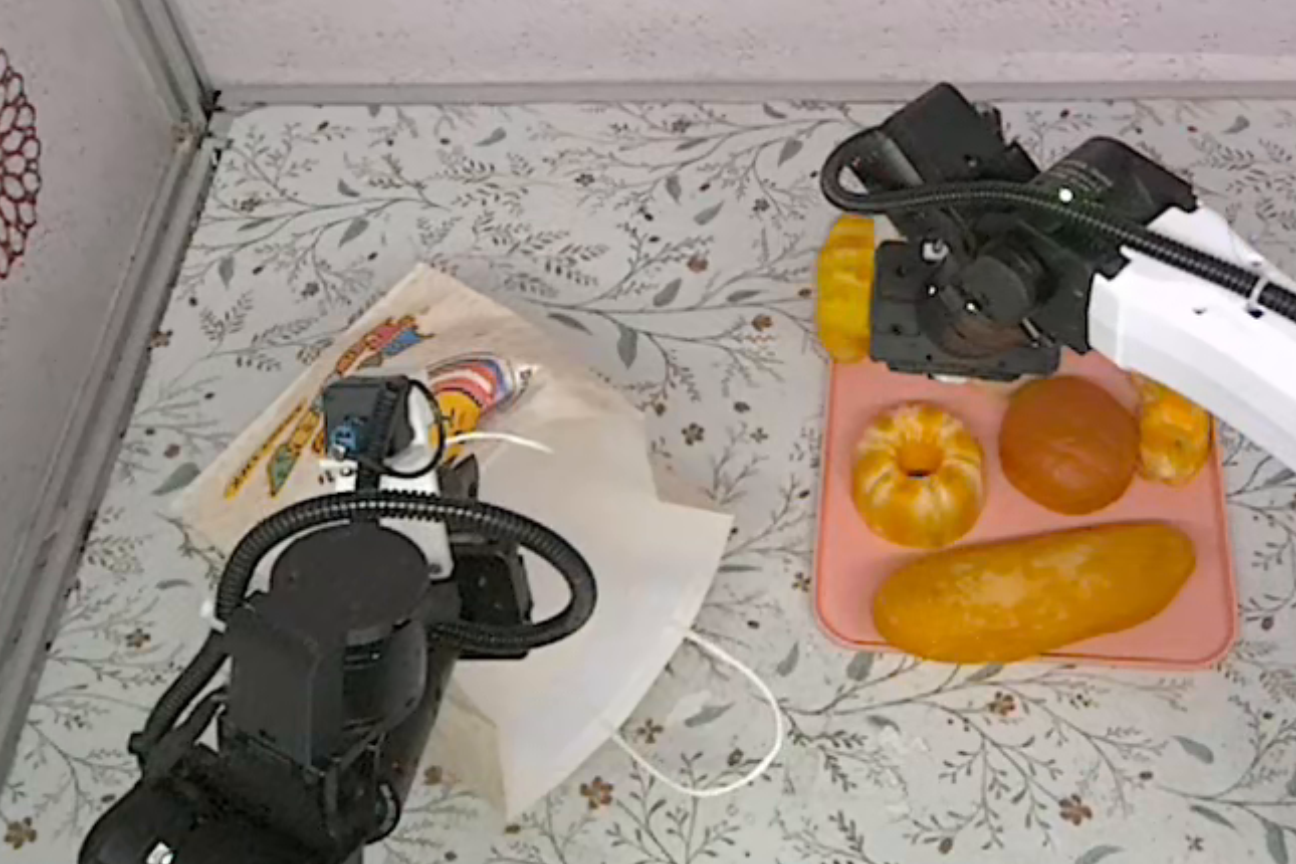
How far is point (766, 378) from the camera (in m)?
1.066
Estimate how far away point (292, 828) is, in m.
0.558
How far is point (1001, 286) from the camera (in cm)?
63.0
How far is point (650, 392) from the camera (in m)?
1.058
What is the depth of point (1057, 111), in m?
1.234
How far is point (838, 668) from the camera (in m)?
0.929
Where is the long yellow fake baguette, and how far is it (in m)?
(997, 601), 0.896 m
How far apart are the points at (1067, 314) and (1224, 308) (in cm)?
7.0
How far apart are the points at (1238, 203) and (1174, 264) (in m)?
0.612
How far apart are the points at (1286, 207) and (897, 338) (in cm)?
50.4
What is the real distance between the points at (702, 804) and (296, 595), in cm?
41.1
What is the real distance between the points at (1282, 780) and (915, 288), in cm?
38.1
